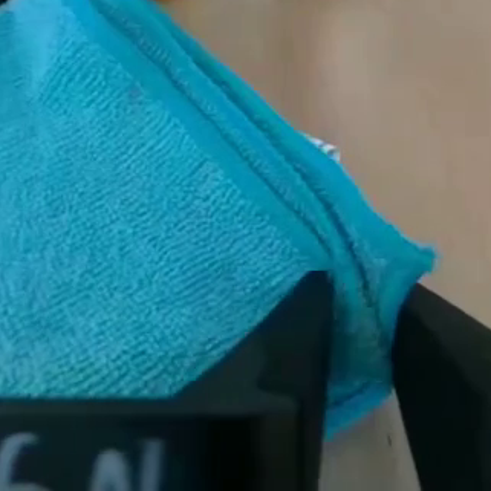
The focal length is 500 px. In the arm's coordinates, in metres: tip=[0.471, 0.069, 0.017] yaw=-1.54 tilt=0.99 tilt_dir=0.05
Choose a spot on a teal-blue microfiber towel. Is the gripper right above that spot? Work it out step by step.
Teal-blue microfiber towel: pixel (101, 208)
Spot straight below the gripper: (364, 297)
Gap right in the image ≈ -0.062 m
Gap up in the image ≈ 0.022 m
Image right, in the arm's axes = (cos(yaw), sin(yaw)) = (cos(-1.54), sin(-1.54)) = (0.031, -1.000)
Image up, in the arm's axes = (-sin(yaw), cos(yaw)) = (1.000, 0.031)
Move = gap right · image right + gap up · image up = -0.062 · (0.031, -1.000) + 0.022 · (1.000, 0.031) = (0.020, 0.063) m
Target = tip + move = (0.471, 0.069) + (0.020, 0.063) = (0.491, 0.132) m
Length of the move = √(0.020² + 0.063²) = 0.066 m
Lined up (within 0.02 m)? 0.066 ≥ 0.02, so no
